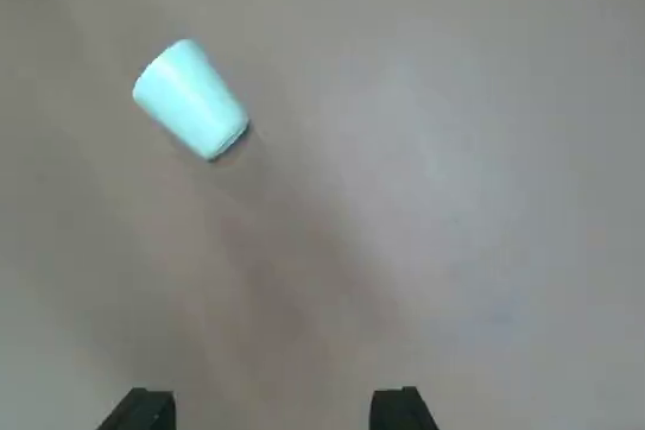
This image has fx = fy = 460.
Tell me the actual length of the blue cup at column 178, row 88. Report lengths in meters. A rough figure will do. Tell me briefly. The maximum extent of the blue cup at column 178, row 88 is roughly 0.09 m.
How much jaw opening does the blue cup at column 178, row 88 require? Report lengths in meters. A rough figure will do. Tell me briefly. The estimated width of the blue cup at column 178, row 88 is 0.06 m.
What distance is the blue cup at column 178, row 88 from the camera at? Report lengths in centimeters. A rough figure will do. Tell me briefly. The z-distance from the camera to the blue cup at column 178, row 88 is 38 cm.
